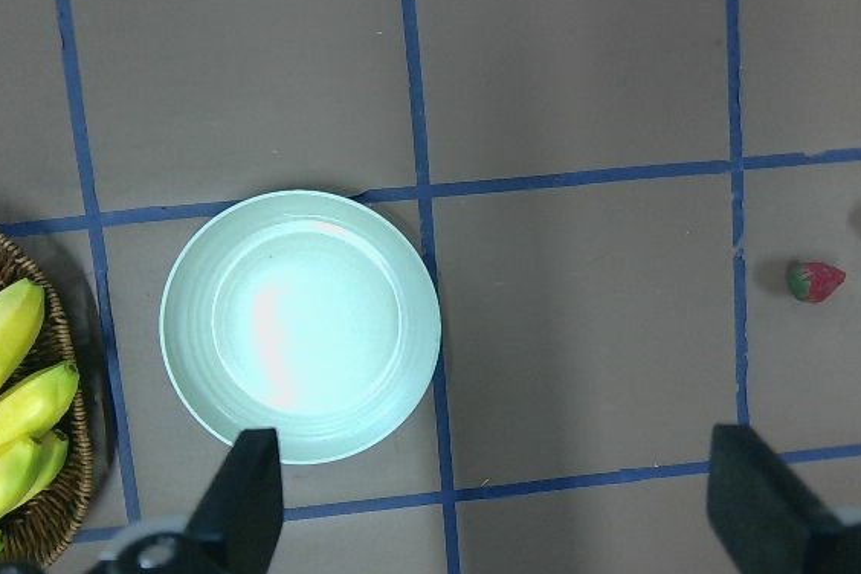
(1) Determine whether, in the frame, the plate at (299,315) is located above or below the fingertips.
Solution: above
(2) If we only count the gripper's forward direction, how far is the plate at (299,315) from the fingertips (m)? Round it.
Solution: ~0.35 metres
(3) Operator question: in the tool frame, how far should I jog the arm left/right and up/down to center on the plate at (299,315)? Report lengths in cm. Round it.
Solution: 12 centimetres left; 7 centimetres down
